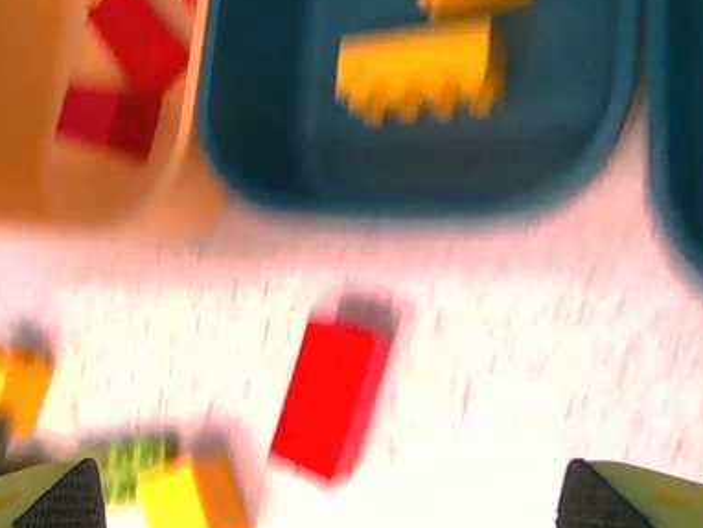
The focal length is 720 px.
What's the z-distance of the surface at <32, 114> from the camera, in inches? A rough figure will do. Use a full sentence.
The distance between the lens and the surface at <32, 114> is 16 inches.
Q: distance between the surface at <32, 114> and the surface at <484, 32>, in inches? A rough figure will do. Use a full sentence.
The distance from the surface at <32, 114> to the surface at <484, 32> is 10 inches.
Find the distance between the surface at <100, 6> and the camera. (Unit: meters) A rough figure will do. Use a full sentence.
The surface at <100, 6> lies at roughly 0.38 meters from the camera.
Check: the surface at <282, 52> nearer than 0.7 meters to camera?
Yes
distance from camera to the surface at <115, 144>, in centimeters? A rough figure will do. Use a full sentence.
The surface at <115, 144> sits 36 centimeters from the camera.
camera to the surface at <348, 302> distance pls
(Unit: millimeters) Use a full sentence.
In camera coordinates, the surface at <348, 302> has a depth of 323 millimeters.
